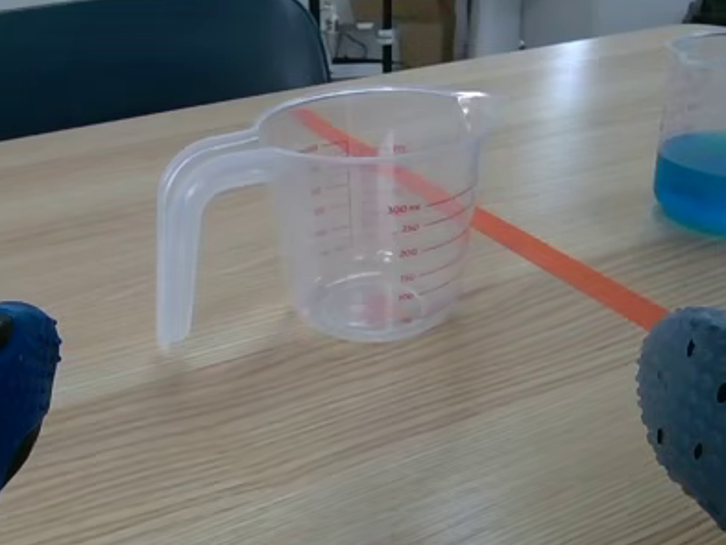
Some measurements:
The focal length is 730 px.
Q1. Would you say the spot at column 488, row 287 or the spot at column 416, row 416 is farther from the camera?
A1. the spot at column 488, row 287

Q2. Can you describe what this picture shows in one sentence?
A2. A clear plastic measuring jug with red markings stands empty on a wood-grain table, with a container of blue liquid to the right, an orange-red strip across the tabletop, and gripper fingers at the edges.

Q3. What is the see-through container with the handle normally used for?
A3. Measuring and pouring liquids

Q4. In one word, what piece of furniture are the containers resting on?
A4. Table

